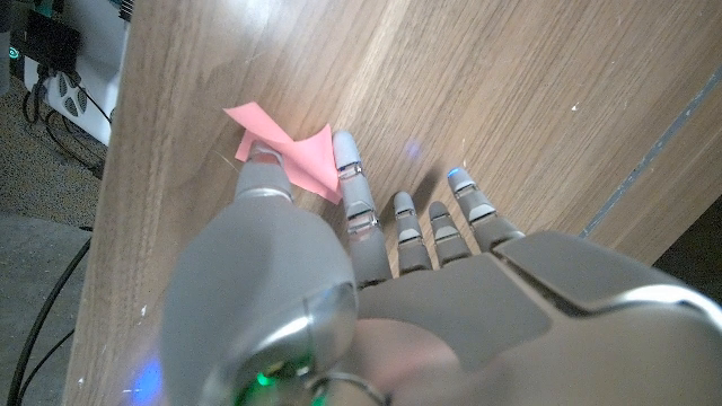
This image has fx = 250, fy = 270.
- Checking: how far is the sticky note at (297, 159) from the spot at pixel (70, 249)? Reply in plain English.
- The vector from the sticky note at (297, 159) to the spot at pixel (70, 249) has a length of 128.3 centimeters.
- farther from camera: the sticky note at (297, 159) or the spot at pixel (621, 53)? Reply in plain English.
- Between the sticky note at (297, 159) and the spot at pixel (621, 53), the greater distance from the camera belongs to the spot at pixel (621, 53).
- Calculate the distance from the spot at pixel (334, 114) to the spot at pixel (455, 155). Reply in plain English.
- The spot at pixel (334, 114) and the spot at pixel (455, 155) sit about 10.4 centimeters from each other.
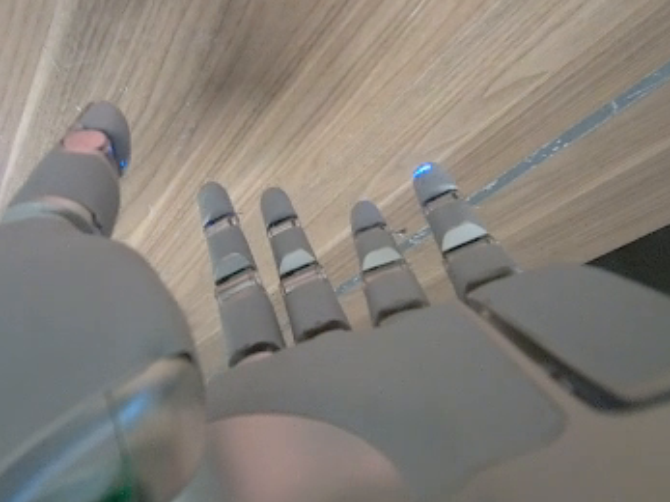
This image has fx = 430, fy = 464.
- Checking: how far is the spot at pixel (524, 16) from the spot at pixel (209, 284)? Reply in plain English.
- The vector from the spot at pixel (524, 16) to the spot at pixel (209, 284) has a length of 33.3 centimeters.
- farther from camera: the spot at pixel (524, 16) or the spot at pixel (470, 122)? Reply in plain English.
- Between the spot at pixel (524, 16) and the spot at pixel (470, 122), the greater distance from the camera belongs to the spot at pixel (470, 122).
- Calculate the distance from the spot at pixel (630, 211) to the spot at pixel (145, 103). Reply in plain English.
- The spot at pixel (630, 211) and the spot at pixel (145, 103) sit about 49.1 centimeters from each other.
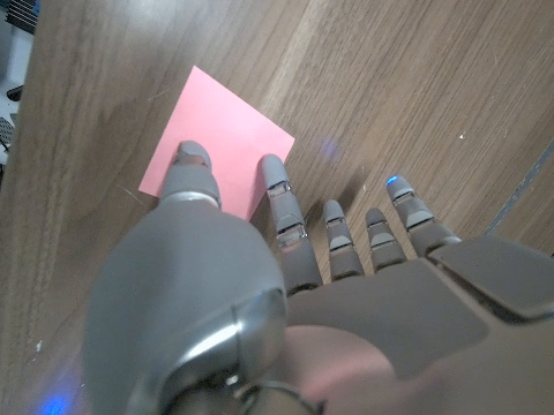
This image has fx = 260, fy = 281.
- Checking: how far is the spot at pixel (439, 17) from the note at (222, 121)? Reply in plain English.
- The vector from the spot at pixel (439, 17) to the note at (222, 121) has a length of 17.6 centimeters.
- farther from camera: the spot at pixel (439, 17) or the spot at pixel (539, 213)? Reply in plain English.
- Between the spot at pixel (439, 17) and the spot at pixel (539, 213), the greater distance from the camera belongs to the spot at pixel (539, 213).
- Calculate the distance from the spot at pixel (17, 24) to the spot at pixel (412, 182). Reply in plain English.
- The spot at pixel (17, 24) and the spot at pixel (412, 182) sit about 68.2 centimeters from each other.
